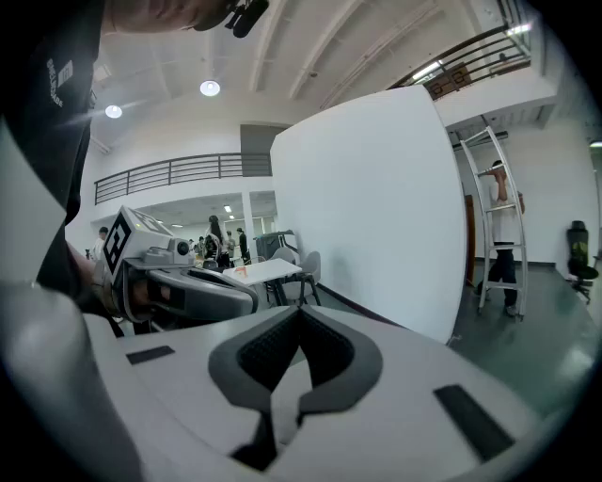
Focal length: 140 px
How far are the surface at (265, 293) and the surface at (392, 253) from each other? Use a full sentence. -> A straight line from the surface at (265, 293) to the surface at (392, 253) would be 6.5 ft long.
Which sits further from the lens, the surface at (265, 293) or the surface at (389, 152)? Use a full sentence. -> Of the pair the surface at (389, 152) and the surface at (265, 293), the one farther out is the surface at (265, 293).
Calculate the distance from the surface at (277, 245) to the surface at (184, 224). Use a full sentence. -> A straight line from the surface at (277, 245) to the surface at (184, 224) would be 17.5 ft long.
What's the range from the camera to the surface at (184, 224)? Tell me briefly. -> The surface at (184, 224) sits 16.5 ft from the camera.
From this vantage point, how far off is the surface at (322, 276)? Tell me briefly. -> The surface at (322, 276) sits 7.0 ft from the camera.
